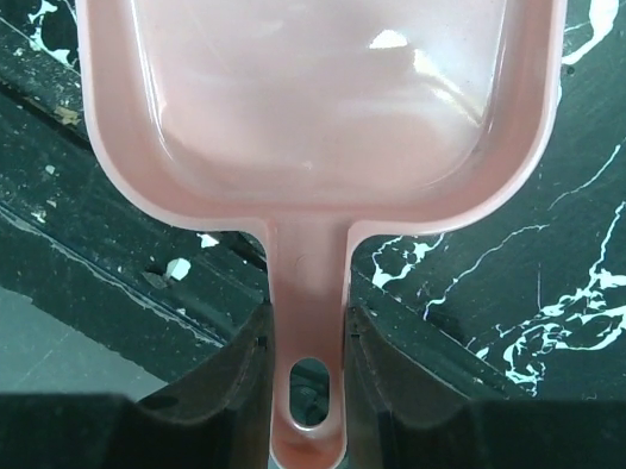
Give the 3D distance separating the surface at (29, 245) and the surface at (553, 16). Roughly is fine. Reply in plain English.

Taking depth into account, the surface at (29, 245) and the surface at (553, 16) are 0.30m apart.

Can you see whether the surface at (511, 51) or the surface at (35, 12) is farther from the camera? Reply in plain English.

Between the surface at (511, 51) and the surface at (35, 12), the more distant from the lens is the surface at (35, 12).

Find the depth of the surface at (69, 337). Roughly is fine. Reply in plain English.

Along the camera's viewing axis, the surface at (69, 337) is 0.32m out.

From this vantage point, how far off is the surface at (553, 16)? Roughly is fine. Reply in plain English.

Along the camera's viewing axis, the surface at (553, 16) is 0.13m out.

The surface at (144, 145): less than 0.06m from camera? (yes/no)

no

